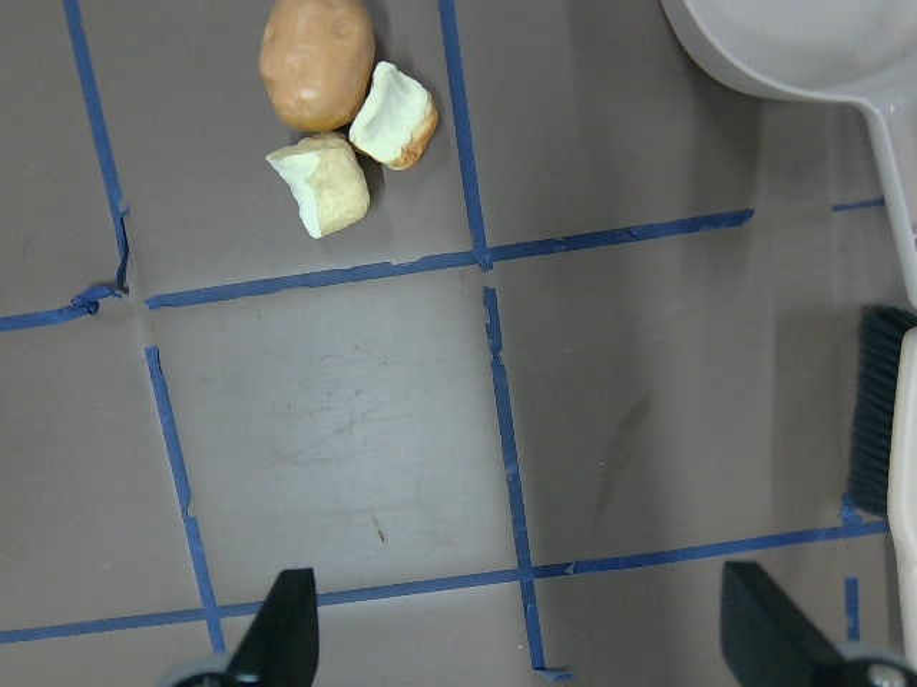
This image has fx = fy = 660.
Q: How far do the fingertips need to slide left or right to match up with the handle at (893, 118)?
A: 231 millimetres to the right.
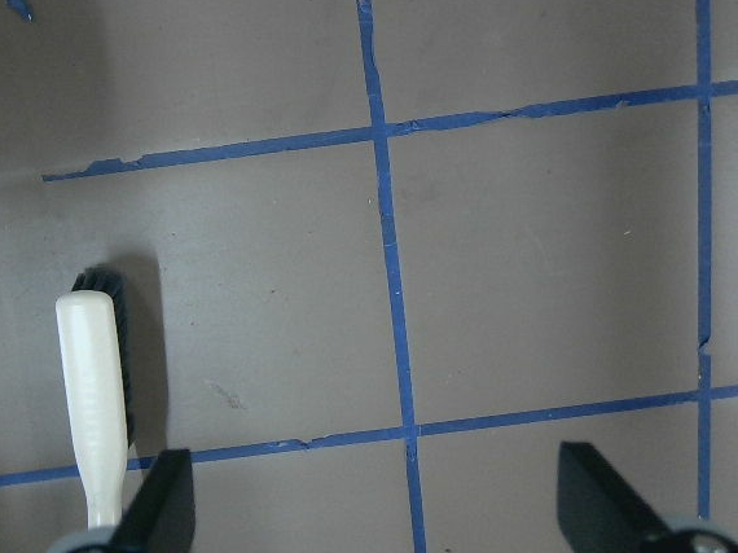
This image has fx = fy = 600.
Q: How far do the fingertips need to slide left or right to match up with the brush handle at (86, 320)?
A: 174 millimetres to the left.
